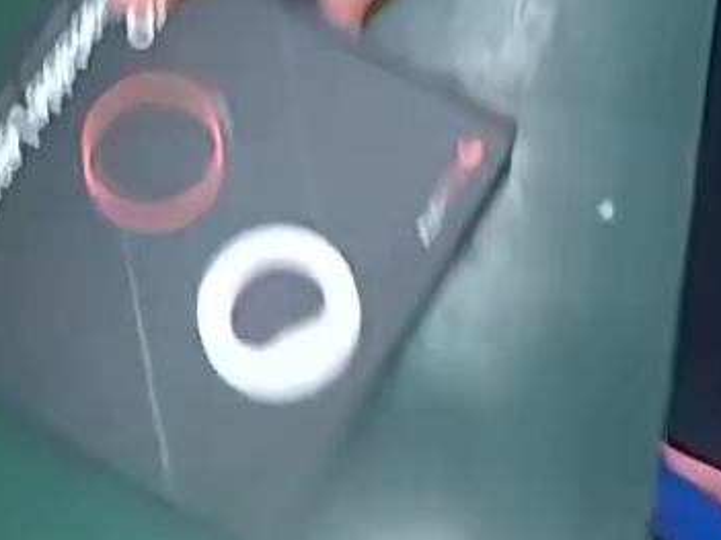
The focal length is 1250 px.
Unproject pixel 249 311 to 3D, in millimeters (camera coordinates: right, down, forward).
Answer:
(-33, 12, 367)

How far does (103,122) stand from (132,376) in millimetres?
79

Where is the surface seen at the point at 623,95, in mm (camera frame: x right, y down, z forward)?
(91, -60, 434)

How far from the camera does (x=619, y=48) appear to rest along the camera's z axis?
427 millimetres

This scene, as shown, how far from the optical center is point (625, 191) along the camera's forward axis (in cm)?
44.9

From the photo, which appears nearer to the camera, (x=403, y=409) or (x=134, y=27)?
(x=134, y=27)

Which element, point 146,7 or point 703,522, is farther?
point 703,522

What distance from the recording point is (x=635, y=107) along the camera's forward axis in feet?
1.435

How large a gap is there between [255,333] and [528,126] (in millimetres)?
123

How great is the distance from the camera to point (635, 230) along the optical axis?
455 mm

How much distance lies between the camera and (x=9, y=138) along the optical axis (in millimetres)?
381

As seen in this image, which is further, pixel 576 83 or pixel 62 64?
pixel 576 83

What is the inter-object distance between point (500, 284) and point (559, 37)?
0.094 metres

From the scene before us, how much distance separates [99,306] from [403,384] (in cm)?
11.9

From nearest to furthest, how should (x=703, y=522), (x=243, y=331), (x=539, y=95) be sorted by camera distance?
(x=243, y=331) < (x=539, y=95) < (x=703, y=522)

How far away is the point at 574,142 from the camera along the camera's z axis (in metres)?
0.430

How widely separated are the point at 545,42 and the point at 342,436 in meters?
0.155

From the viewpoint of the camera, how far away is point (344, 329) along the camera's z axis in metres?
0.366

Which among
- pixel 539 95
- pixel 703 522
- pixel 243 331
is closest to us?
pixel 243 331

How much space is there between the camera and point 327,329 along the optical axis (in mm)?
366

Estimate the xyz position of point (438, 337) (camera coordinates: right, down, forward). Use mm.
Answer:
(28, 25, 454)

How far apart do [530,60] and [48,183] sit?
16.2cm

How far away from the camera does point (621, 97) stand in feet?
1.423
